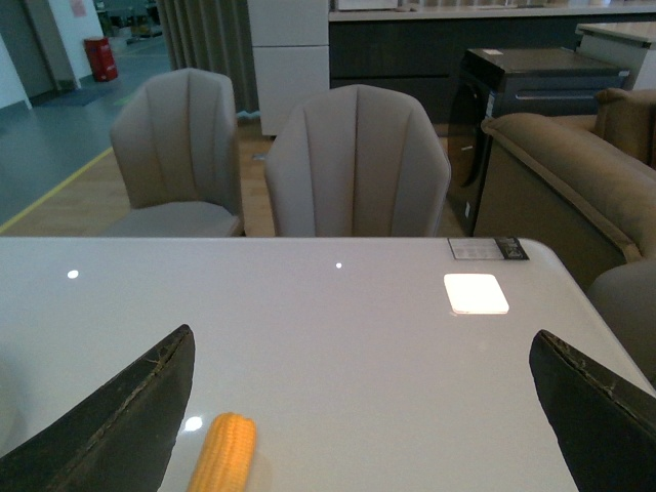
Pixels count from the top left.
(1) Compute the distance along the gripper's forward axis from the finger tips to the corn. Answer in centimetres.
Solution: 15.6 cm
(2) Which horizontal and vertical shift centers the end effector on the corn, in centimetres?
Solution: 10.7 cm left; 28.4 cm down
